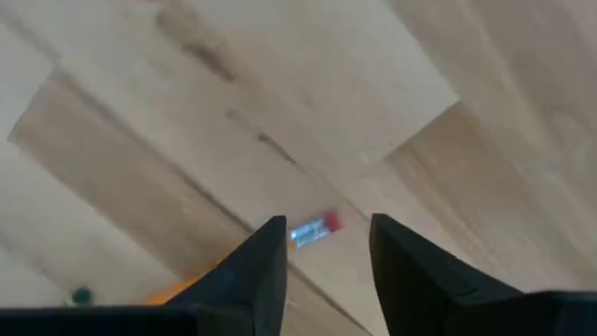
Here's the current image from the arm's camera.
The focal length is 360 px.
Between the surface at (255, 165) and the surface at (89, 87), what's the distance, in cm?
Approximately 6.5 centimetres

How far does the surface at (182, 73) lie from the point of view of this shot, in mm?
Approximately 120 millimetres

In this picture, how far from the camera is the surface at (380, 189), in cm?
Approximately 13.2 centimetres

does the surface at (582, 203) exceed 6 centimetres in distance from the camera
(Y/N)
Y

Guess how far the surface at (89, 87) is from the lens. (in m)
Approximately 0.124 metres

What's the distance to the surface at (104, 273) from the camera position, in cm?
Approximately 15.8 centimetres

